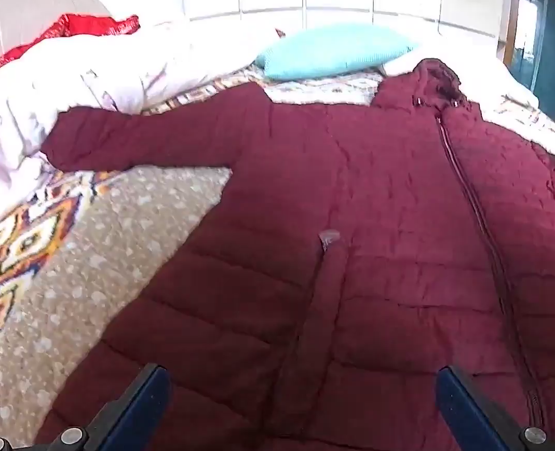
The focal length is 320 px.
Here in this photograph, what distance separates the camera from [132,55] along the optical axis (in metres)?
0.589

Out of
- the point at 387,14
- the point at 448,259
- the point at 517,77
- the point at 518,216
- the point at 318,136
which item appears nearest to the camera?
the point at 448,259

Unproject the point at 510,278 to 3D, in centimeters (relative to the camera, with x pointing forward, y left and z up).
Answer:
(19.6, -17.9, -3.4)

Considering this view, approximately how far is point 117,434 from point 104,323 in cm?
17.3

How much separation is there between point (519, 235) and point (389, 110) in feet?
1.052

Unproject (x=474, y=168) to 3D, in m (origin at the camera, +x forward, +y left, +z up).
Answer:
(0.334, -0.236, 0.078)

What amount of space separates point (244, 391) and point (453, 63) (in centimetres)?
94.9

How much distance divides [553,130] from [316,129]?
0.737 m

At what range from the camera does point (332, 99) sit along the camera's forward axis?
0.630 meters

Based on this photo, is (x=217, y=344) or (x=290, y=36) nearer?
(x=217, y=344)

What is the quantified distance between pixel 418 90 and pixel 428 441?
569 mm

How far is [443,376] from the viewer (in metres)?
0.092

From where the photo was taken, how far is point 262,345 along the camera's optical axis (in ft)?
0.561

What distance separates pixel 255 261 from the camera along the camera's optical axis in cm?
22.5

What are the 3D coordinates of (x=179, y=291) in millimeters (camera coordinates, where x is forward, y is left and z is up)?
(198, 64, -41)

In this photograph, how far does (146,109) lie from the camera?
2.327 feet

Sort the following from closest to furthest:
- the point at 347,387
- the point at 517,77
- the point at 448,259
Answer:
the point at 347,387 → the point at 448,259 → the point at 517,77

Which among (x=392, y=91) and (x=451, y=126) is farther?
(x=392, y=91)

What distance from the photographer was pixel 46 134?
47.5 centimetres

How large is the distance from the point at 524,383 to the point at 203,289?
0.700 ft

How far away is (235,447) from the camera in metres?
0.122

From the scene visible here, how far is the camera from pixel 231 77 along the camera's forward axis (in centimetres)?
92.4

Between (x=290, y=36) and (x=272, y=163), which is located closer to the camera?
(x=272, y=163)
